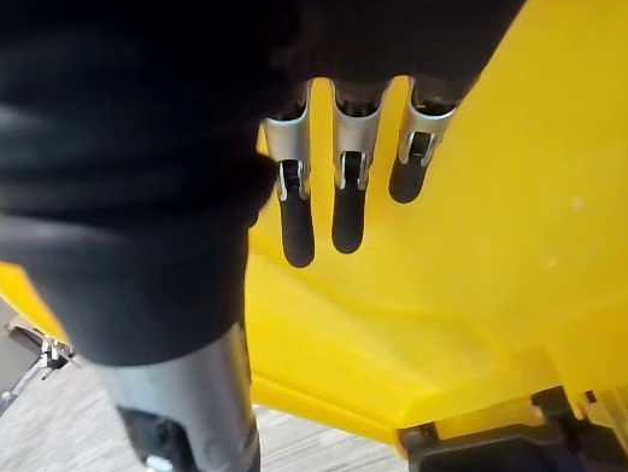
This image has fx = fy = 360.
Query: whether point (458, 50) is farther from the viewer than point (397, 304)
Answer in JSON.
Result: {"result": false}
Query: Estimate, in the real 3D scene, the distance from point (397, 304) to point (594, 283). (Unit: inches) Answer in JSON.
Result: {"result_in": 4.5}
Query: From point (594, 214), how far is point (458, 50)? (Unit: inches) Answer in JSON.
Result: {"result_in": 6.4}
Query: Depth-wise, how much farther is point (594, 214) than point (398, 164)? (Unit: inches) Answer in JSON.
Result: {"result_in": 1.7}
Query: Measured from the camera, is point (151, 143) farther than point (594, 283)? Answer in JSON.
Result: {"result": false}
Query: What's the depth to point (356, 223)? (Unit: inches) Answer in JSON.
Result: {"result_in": 6.0}
